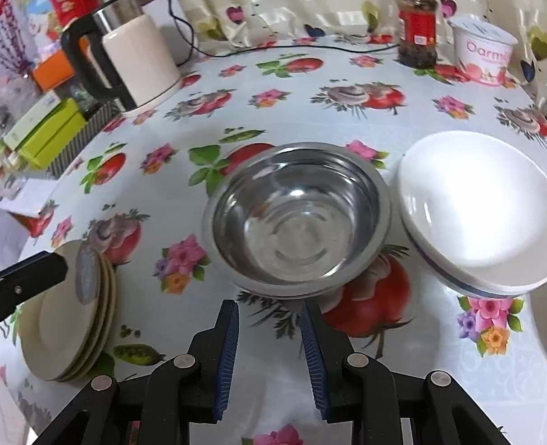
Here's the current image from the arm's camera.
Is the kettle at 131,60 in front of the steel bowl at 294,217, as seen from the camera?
Nope.
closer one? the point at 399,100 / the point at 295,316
point at 295,316
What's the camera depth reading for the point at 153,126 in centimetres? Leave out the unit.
40.4
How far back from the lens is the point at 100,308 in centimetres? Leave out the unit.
19.0
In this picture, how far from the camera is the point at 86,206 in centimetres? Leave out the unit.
32.8
